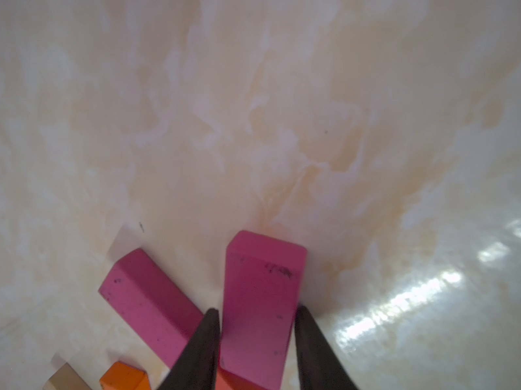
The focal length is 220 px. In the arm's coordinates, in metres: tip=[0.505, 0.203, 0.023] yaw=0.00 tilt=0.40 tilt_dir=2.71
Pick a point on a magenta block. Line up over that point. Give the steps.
Magenta block: pixel (266, 262)
Where the gripper would land: (254, 321)
Offset right in the image: about 0.007 m
Offset up in the image: about 0.033 m
Image right, in the arm's axes = (cos(yaw), sin(yaw)) = (cos(0.00), sin(0.00)) = (1.000, 0.000)
Image up, in the arm's axes = (-sin(yaw), cos(yaw)) = (0.000, 1.000)
Move = offset right * image right + offset up * image up = 0.007 * (1.000, 0.000) + 0.033 * (0.000, 1.000) = (0.007, 0.033) m
Goal = tip + move = (0.505, 0.203) + (0.007, 0.033) = (0.512, 0.236) m
Distance to move = sqrt(0.007^2 + 0.033^2) = 0.034 m
Lined up already (within 0.02 m)? 0.034 >= 0.02, so no
